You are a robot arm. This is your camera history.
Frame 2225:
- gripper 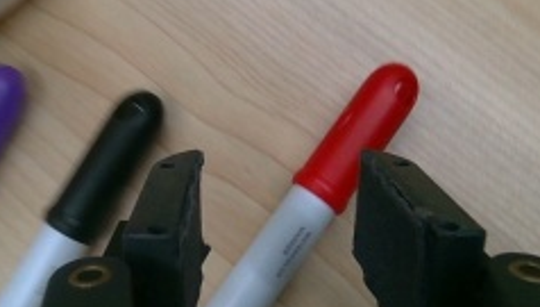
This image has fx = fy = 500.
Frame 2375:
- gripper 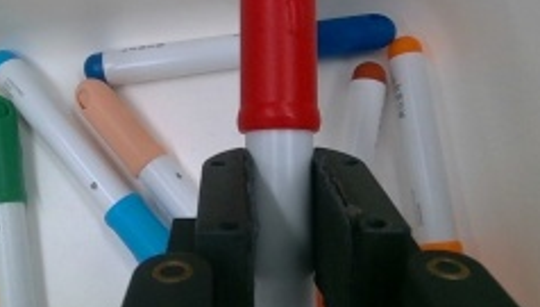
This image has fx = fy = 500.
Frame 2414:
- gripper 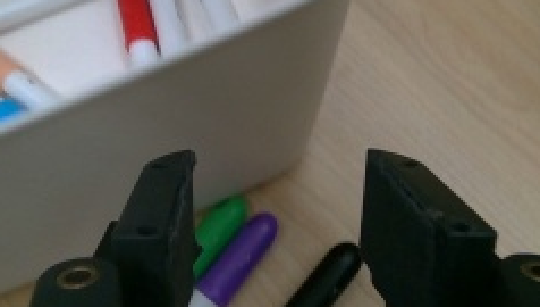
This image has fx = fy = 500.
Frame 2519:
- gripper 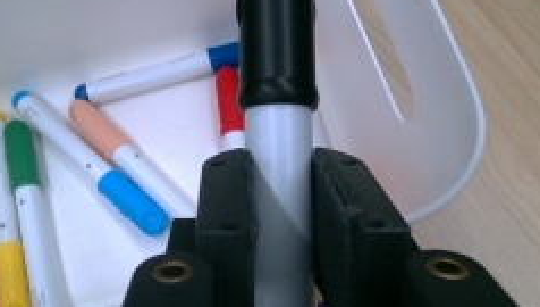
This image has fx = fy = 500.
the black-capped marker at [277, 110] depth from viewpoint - 9.6 cm.
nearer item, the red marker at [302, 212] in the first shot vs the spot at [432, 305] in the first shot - The spot at [432, 305] in the first shot.
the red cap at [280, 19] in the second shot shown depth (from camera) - 9.2 cm.
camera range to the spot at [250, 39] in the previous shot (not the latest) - 11.2 cm.
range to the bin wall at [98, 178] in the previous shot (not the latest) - 14.3 cm.
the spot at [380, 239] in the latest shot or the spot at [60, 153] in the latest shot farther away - The spot at [60, 153] in the latest shot.
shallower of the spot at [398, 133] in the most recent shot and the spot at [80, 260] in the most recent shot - The spot at [398, 133] in the most recent shot.
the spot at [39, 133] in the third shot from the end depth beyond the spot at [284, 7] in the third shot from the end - 10.7 cm.
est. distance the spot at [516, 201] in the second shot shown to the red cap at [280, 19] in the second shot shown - 12.7 cm.
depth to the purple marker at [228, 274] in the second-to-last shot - 21.7 cm.
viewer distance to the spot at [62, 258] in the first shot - 13.5 cm.
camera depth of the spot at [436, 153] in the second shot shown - 21.2 cm.
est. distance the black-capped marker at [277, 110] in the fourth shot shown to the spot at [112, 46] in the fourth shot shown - 23.8 cm.
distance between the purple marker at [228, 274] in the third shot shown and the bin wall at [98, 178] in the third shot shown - 9.2 cm.
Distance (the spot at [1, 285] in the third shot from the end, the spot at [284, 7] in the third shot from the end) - 15.7 cm.
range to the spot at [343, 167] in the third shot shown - 25.0 cm.
